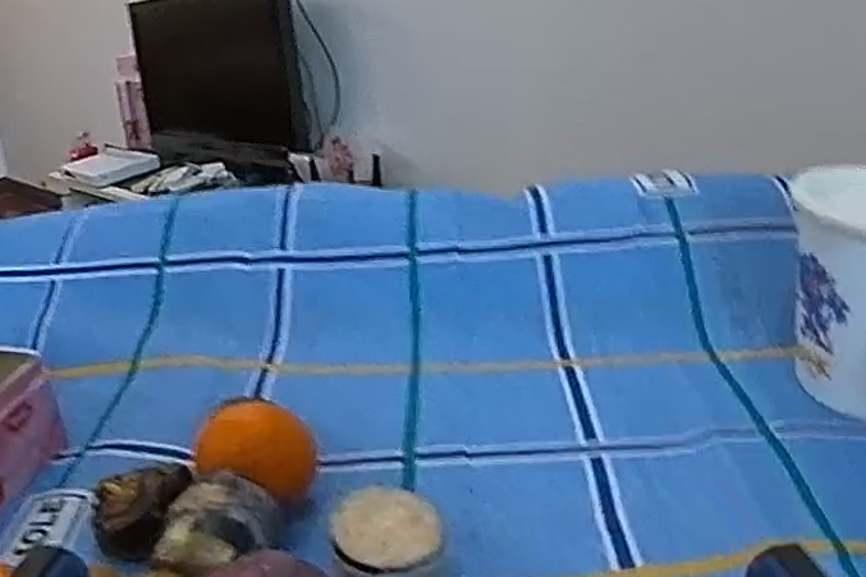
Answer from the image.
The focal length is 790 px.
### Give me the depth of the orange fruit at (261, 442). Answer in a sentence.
The orange fruit at (261, 442) is at a depth of 11.2 inches.

